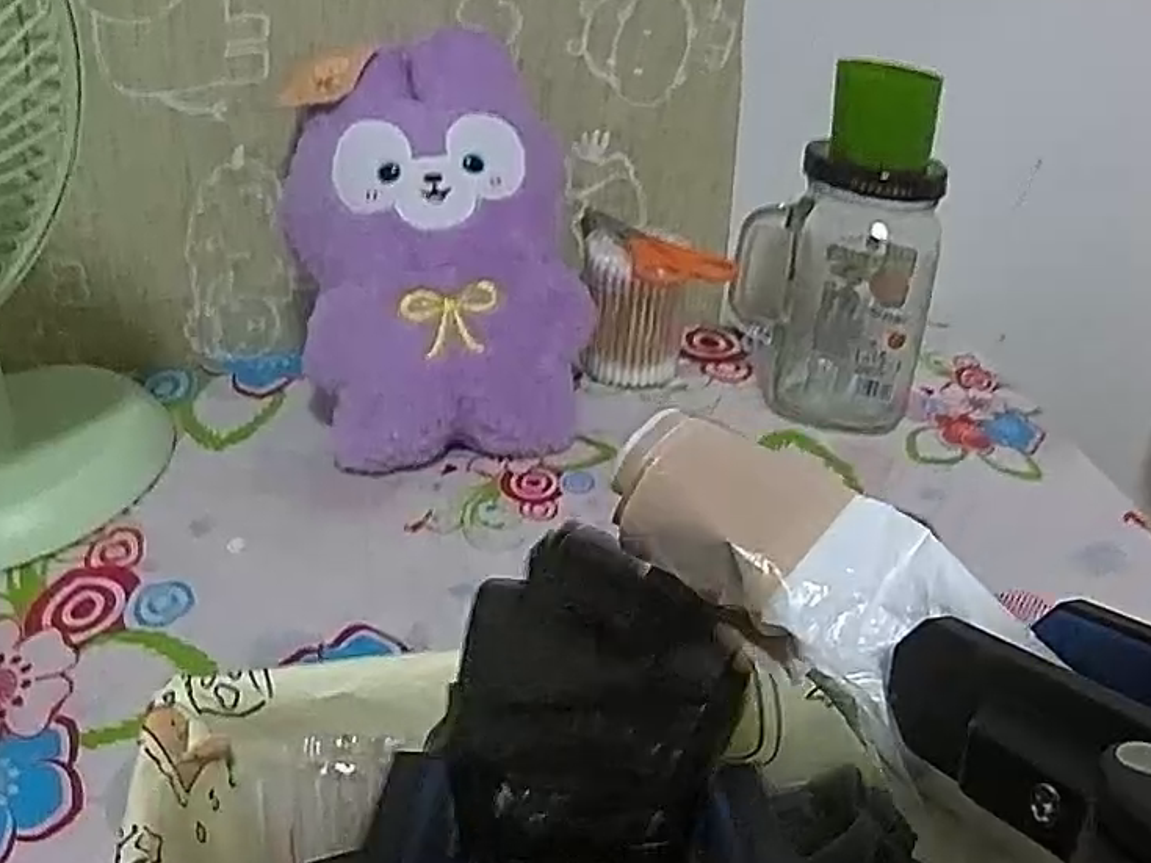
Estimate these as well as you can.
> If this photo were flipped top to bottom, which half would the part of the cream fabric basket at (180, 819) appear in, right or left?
left
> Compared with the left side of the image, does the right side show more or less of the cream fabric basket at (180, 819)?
less
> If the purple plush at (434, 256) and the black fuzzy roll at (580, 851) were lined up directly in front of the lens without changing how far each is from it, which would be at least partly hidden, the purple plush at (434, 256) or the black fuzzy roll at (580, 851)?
the purple plush
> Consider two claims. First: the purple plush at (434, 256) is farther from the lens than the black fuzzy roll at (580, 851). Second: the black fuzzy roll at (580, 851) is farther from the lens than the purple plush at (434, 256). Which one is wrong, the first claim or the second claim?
the second claim
